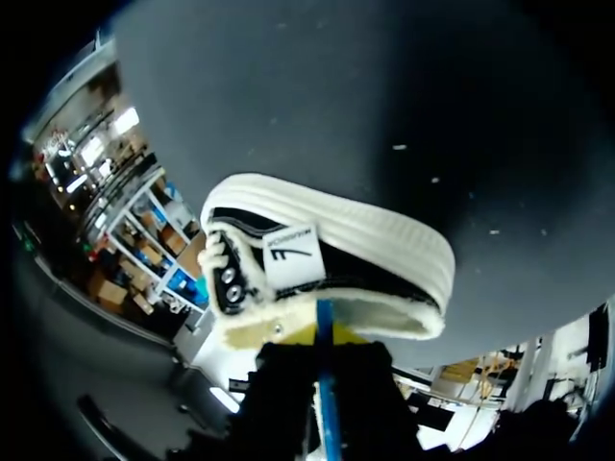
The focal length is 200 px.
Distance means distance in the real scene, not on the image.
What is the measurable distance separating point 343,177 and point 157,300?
3.459 m

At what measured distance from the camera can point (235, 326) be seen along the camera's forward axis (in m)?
0.104

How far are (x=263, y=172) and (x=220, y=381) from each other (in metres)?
4.283

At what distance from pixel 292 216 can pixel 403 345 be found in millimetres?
338

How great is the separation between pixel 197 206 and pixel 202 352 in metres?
4.077

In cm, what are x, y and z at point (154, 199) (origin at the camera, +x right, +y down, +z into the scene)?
(-198.5, -55.5, 173.5)

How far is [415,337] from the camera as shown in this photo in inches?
4.51

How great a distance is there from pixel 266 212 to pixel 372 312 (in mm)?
104

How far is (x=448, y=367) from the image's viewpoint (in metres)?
1.984

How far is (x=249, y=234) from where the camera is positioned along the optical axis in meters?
0.142

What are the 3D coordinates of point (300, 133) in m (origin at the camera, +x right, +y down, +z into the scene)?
(-0.012, -0.066, 0.103)

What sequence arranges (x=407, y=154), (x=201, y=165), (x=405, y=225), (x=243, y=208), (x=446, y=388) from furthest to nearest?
1. (x=446, y=388)
2. (x=201, y=165)
3. (x=243, y=208)
4. (x=405, y=225)
5. (x=407, y=154)

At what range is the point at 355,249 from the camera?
10.6 centimetres

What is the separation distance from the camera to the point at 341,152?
0.101 metres

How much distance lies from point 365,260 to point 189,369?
462.7 centimetres

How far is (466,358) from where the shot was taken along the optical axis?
8.99 inches

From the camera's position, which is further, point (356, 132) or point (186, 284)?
point (186, 284)

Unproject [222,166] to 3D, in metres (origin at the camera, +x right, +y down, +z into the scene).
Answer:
(-0.102, -0.082, 0.179)

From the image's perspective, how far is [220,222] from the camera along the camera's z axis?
16.1 centimetres

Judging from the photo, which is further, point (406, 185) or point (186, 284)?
point (186, 284)

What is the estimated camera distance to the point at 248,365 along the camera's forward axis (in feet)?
9.918

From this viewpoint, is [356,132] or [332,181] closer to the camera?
[356,132]

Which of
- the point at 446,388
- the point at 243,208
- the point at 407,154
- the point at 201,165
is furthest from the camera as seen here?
the point at 446,388
